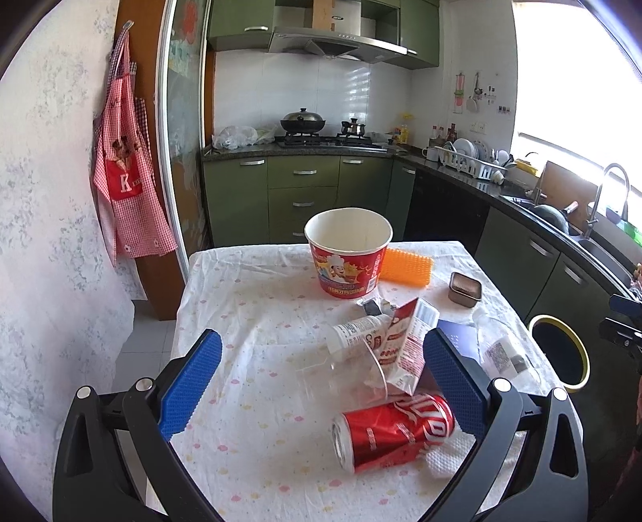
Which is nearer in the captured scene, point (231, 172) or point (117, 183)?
point (117, 183)

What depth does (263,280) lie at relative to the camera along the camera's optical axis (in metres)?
0.43

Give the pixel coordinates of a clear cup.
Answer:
[341,374]

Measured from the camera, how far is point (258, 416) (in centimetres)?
23.2

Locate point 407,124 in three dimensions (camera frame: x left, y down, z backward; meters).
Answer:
(-0.815, -1.295, -1.909)

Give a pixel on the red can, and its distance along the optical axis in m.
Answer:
(395, 432), 0.168 m

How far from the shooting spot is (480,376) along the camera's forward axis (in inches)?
2.68

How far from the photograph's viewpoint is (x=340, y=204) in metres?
1.67

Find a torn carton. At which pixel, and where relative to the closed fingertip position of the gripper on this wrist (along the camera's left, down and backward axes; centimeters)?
[405, 341], offset (-9.3, 4.7, -11.3)

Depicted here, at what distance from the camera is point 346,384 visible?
0.901 feet

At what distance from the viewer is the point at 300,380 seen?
0.28m

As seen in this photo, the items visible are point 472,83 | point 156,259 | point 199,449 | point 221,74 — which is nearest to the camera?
point 199,449

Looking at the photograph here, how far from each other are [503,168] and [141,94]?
1.89 m

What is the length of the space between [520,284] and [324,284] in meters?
0.89

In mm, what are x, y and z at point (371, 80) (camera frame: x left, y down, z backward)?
(-453, -1587, -1654)

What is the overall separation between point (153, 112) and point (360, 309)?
947mm

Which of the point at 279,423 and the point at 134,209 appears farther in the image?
the point at 134,209

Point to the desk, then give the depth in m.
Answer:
(249,288), 0.412 m

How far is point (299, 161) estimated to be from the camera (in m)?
1.44

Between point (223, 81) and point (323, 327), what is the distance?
197.1 centimetres

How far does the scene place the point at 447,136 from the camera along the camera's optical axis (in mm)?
1496
